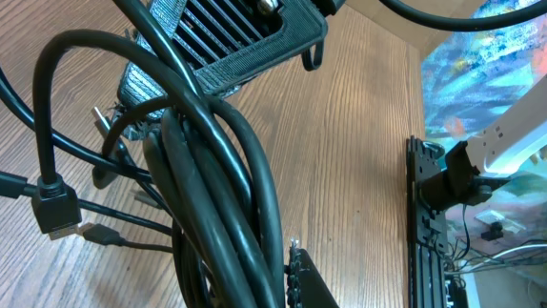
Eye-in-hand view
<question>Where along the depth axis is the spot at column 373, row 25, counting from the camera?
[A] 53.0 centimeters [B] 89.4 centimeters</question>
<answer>[B]</answer>
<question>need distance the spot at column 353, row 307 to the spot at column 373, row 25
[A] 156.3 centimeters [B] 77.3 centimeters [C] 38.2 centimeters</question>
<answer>[B]</answer>
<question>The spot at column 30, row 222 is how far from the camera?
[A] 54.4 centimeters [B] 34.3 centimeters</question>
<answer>[B]</answer>
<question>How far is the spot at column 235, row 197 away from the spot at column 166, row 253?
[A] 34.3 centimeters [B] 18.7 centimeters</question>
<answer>[A]</answer>
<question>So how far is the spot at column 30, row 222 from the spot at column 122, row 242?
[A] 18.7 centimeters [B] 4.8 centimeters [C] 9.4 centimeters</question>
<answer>[C]</answer>
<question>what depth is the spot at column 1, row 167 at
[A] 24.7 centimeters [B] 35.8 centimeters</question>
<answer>[B]</answer>
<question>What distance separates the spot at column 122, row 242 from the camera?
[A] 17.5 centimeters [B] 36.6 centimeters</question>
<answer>[B]</answer>
